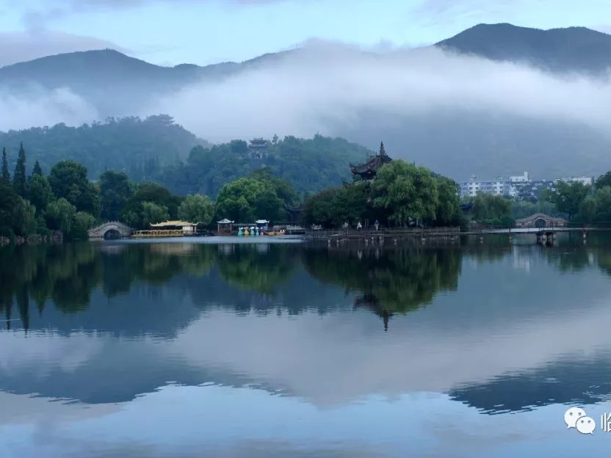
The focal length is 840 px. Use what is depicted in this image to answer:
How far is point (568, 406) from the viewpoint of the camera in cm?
1459

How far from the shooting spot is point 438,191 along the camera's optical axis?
76958 mm

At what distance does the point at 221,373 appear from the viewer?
17.7m

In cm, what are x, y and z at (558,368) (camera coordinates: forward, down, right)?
(1743, 288, 523)

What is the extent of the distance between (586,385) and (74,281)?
27.3m

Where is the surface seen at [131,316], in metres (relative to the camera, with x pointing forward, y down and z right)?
(26.13, 2.72, -5.40)

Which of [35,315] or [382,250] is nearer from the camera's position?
[35,315]

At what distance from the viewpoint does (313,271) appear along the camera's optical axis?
41.3 metres

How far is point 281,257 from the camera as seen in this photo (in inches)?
2072

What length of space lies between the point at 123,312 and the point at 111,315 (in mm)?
835

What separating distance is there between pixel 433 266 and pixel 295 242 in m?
36.4

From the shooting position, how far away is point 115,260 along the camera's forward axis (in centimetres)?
5482

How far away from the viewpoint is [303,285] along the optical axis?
34750 mm

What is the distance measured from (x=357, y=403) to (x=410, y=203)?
197 ft

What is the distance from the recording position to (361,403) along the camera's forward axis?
15.3 m

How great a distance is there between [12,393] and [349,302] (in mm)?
14241

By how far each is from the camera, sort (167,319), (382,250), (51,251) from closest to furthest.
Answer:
(167,319), (382,250), (51,251)

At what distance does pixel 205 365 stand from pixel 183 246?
60.2m

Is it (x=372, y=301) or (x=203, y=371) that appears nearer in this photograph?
(x=203, y=371)

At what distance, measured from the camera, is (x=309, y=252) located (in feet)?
188

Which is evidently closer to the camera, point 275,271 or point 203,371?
point 203,371

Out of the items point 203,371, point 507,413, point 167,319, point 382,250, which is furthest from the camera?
point 382,250

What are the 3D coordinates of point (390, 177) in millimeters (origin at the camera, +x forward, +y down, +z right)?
(76036, -4601, 7648)
